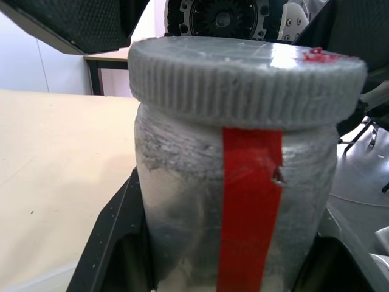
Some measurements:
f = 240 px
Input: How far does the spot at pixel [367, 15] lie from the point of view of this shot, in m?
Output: 0.058 m
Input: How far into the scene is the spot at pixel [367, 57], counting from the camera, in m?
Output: 0.060 m
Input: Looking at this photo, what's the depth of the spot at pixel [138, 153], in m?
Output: 0.060 m
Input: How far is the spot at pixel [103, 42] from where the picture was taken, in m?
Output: 0.068 m
